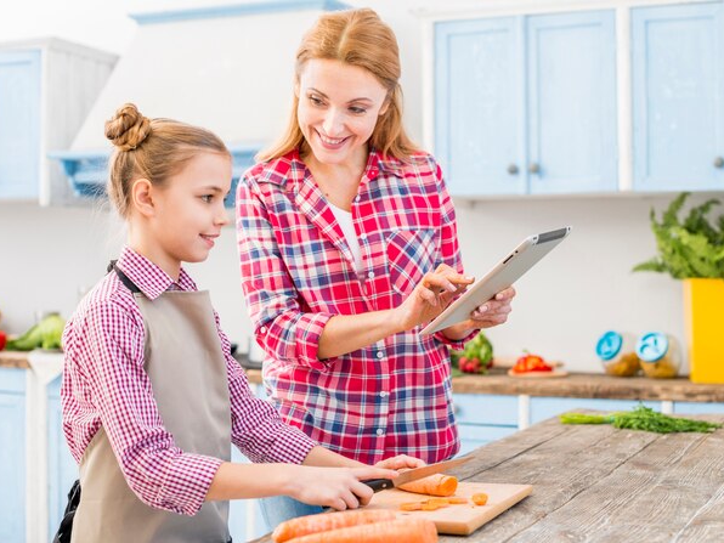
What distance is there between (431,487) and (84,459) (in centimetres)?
51

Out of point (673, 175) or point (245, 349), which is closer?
point (673, 175)

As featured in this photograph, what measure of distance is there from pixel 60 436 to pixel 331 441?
2809 mm

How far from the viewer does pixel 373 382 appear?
79.4 inches

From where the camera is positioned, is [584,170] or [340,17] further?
[584,170]

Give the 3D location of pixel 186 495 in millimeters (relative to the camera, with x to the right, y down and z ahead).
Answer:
(-238, 303, 1476)

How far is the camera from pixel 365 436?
6.60 ft

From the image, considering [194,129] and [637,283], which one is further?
[637,283]

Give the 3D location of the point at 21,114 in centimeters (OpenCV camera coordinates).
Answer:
(-151, -69, 482)

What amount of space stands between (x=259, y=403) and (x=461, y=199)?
2.63 m

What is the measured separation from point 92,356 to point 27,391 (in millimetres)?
3217

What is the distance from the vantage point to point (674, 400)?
3553 mm

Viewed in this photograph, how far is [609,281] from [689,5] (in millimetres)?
1093

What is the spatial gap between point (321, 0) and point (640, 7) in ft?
4.19

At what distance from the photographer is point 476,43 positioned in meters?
4.04

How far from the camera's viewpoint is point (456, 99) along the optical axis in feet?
13.3

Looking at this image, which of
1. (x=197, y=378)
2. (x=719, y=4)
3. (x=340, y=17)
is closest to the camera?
(x=197, y=378)

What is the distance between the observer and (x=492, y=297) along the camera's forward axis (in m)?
1.94

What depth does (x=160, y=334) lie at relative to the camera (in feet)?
5.22

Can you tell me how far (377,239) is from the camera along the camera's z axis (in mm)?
2058

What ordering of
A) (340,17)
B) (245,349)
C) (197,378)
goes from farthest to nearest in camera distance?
(245,349) → (340,17) → (197,378)

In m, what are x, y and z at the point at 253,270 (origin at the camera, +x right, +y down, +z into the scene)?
(-0.20, 0.00, 2.01)

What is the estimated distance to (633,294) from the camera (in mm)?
4213
